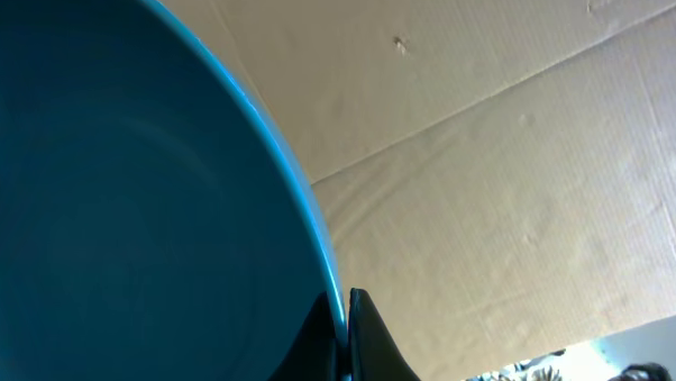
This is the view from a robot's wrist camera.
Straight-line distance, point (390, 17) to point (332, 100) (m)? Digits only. 0.120
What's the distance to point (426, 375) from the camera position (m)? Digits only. 0.586
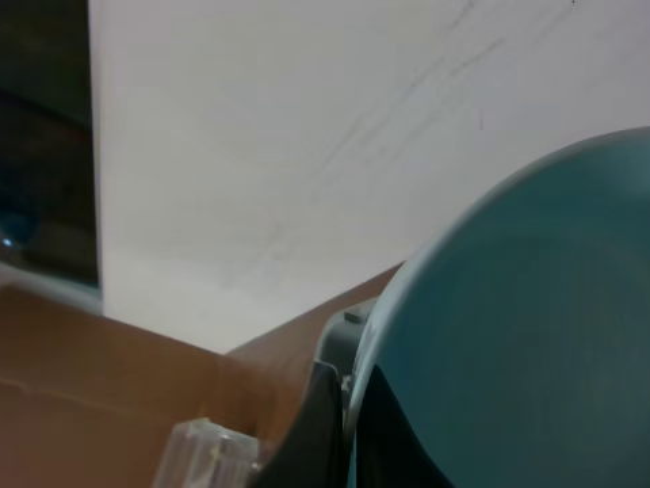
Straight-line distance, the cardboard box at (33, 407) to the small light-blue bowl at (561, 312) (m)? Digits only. 1.349
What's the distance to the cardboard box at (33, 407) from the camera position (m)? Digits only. 1.133
